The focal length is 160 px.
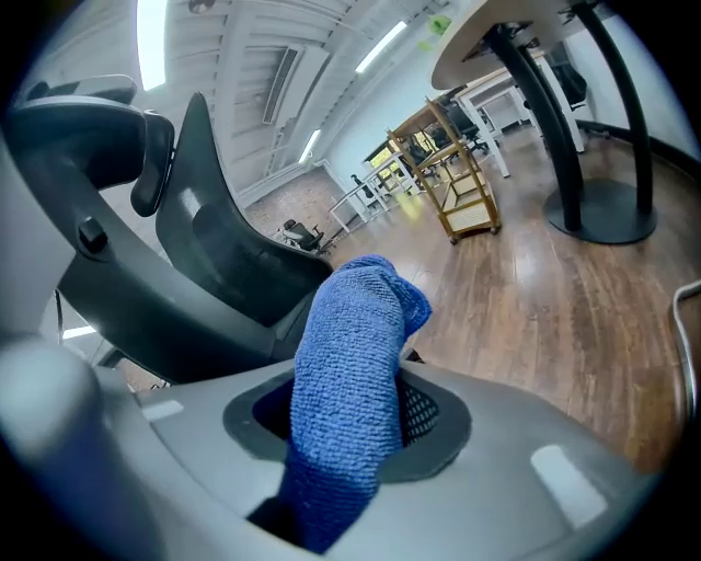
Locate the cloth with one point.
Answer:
(352, 384)

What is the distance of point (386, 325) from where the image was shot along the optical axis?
2.77 inches

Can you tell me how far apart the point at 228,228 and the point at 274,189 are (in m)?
4.915

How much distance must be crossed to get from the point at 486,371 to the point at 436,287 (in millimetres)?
445

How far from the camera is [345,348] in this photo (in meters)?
0.061

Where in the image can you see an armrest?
[94,119]

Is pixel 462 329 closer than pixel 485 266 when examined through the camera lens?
Yes

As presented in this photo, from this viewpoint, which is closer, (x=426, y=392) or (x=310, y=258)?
(x=426, y=392)

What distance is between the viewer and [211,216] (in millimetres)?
261

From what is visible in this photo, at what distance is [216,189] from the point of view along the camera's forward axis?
23.5cm

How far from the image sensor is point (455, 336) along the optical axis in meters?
0.497

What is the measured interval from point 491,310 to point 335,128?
524.9 centimetres

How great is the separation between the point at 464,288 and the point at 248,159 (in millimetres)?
4497

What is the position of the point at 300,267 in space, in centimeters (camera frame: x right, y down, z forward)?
(-8.3, -1.6, 29.3)

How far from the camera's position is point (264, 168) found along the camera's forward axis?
3763mm

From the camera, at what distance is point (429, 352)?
1.730 feet

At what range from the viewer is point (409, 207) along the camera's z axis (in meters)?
2.131

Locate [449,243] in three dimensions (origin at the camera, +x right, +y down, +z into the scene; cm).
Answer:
(62.5, -20.0, 89.6)

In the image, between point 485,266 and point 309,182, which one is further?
point 309,182
